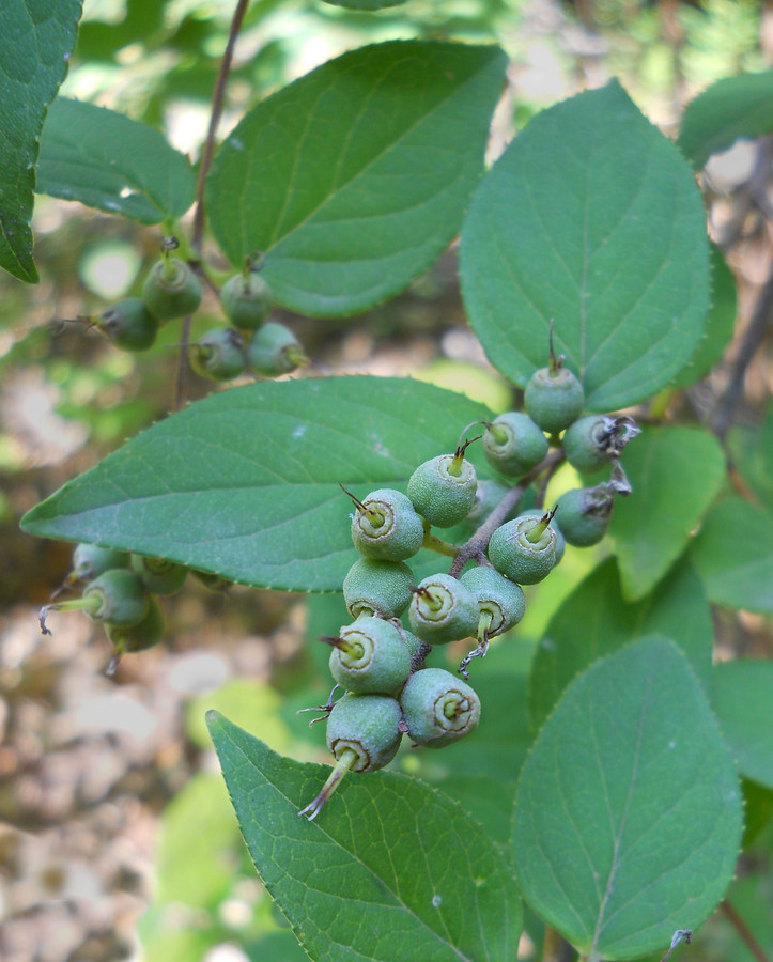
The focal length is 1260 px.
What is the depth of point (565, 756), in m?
0.11
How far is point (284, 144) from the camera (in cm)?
12.4
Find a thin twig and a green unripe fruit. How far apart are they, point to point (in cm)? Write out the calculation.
Thin twig: pixel (501, 513), depth ~ 10.1 cm
Green unripe fruit: pixel (370, 657), depth ~ 8.3 cm
Gap in the image plane ~ 1.4 cm
Depth gap = 10.1 - 8.3 = 1.8 cm
Straight-line distance = sqrt(gap in the image plane**2 + depth gap**2) = sqrt(1.4**2 + 1.8**2) = 2.3 cm
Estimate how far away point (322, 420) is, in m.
0.11
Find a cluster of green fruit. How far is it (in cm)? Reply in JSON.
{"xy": [474, 589], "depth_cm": 9.0}
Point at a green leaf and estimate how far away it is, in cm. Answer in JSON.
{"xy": [260, 477], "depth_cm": 10.7}
